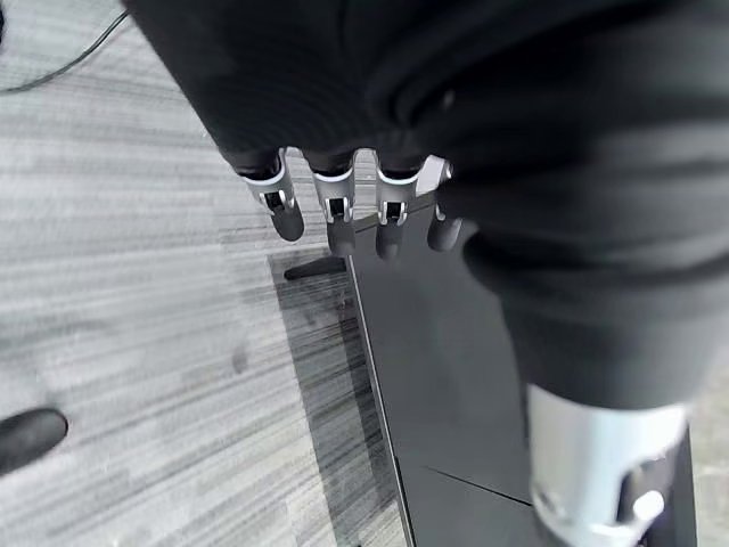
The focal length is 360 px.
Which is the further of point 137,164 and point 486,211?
point 137,164

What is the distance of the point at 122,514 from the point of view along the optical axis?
52.3 centimetres

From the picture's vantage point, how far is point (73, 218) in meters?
0.51

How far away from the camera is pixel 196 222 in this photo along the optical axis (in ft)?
2.01

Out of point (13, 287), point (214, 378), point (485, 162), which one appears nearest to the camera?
point (485, 162)

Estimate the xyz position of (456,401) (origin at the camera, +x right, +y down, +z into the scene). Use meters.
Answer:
(0.116, 0.149, 0.493)

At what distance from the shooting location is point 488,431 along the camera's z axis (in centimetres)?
46.7

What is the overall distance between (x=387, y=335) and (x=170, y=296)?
0.36m

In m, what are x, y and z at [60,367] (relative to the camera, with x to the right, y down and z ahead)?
(-0.430, 0.100, 0.488)

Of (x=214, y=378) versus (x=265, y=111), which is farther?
(x=214, y=378)

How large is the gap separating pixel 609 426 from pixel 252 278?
67.6 cm

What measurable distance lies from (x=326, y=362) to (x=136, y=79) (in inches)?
24.13

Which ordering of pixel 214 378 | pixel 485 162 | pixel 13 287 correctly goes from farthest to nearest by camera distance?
pixel 214 378 > pixel 13 287 > pixel 485 162

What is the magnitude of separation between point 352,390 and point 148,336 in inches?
17.78

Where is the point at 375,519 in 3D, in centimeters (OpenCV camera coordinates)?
(0.6, 56.9, 90.2)

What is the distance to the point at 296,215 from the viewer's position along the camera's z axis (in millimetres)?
168

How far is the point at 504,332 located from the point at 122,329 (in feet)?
1.79

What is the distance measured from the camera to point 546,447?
0.242 ft

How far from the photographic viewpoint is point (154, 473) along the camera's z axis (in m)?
0.56

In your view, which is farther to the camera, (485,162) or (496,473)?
(496,473)

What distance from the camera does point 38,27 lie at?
0.48 m

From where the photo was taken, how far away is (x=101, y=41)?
528 millimetres

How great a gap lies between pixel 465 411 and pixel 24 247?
2.086ft
